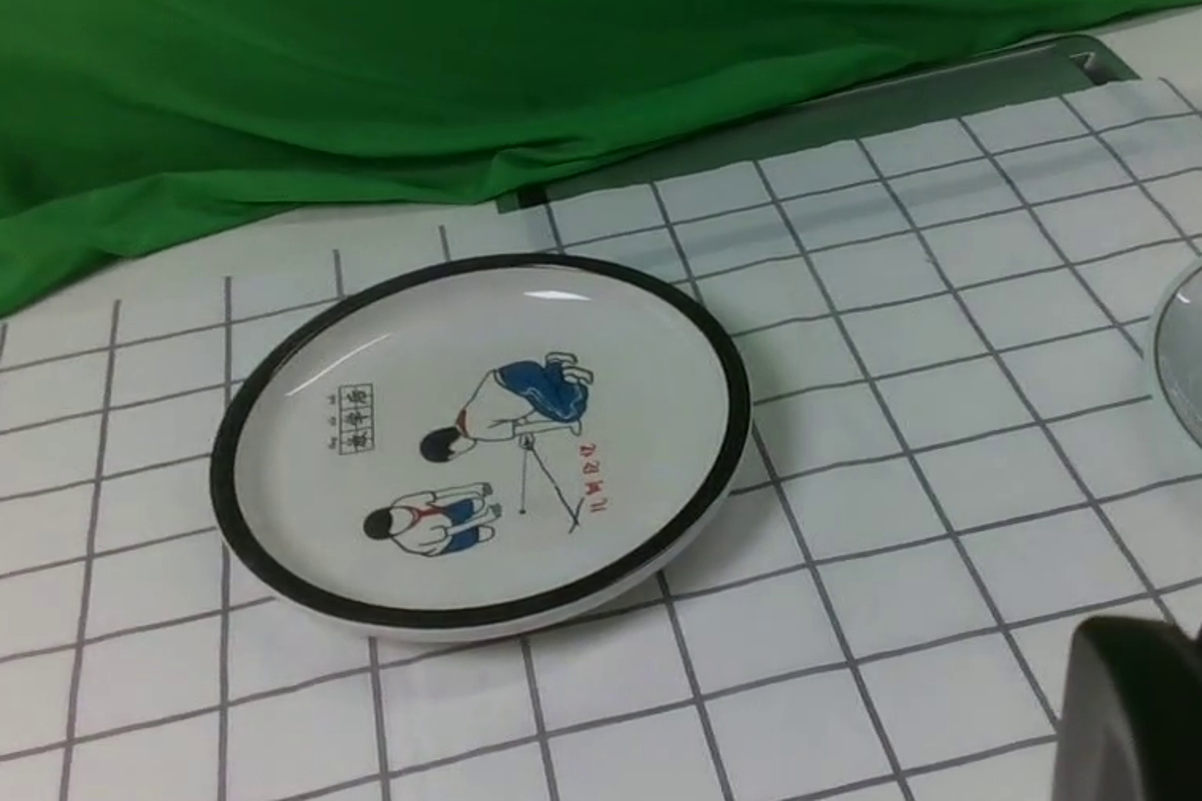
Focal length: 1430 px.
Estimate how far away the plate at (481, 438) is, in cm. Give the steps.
Physical span ≈ 18.4 cm
Edge pixels: (221, 529), (743, 366)
Span in the image = sqrt((743 - 221)^2 + (529 - 366)^2) = 547 px
Distance from the camera = focal length * physical span / span in the image = 1430 * 18.4 / 547 = 48.1 cm
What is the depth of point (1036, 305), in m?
0.539
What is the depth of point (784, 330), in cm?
54.5
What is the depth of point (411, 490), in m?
0.496
